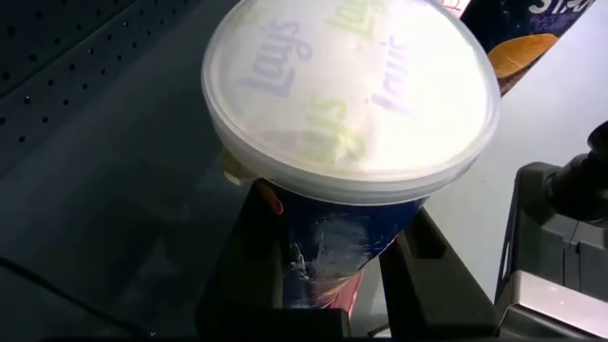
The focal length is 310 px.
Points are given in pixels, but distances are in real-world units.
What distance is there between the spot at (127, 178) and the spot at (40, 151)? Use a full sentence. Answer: The spot at (40, 151) lies at a distance from the spot at (127, 178) of about 0.084 metres.
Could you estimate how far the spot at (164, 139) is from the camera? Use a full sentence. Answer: From where the picture was taken, the spot at (164, 139) is about 0.296 metres away.
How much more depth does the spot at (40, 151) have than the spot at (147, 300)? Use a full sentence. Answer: From the viewpoint, the spot at (40, 151) is farther than the spot at (147, 300) by approximately 0.052 metres.
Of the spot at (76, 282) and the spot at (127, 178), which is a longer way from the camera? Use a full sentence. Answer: Out of the spot at (76, 282) and the spot at (127, 178), the one further from the camera is the spot at (127, 178).
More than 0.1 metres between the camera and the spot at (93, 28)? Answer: yes
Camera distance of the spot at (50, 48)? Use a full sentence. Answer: The distance between the camera and the spot at (50, 48) comes out to 0.273 metres.
